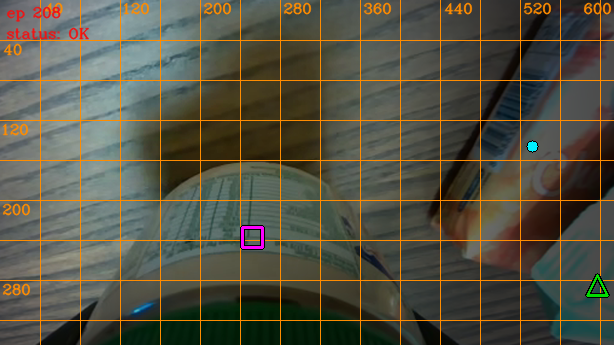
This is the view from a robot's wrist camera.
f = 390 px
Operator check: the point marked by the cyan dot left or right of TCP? Right.
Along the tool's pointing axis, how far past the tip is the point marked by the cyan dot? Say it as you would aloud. Thirty-one millimetres.
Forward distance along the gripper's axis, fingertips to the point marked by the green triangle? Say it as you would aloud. Ten millimetres.
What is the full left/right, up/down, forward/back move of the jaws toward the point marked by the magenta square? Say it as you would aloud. Left zero millimetres, up thirty millimetres, back nine millimetres.
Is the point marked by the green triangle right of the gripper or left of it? Right.
